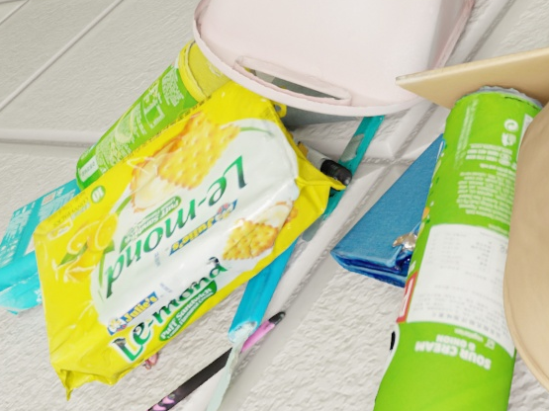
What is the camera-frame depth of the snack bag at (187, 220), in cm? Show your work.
Edge pixels: (49, 356), (305, 149)
Actual size across the line of sight ≈ 24.6 cm
Apparent size = √((305 - 49)² + (356 - 149)²) = 329 px
Focal length ≈ 910 px
Distance from the camera = focal length × actual size / apparent size = 910 × 24.6 / 329 = 68.0 cm
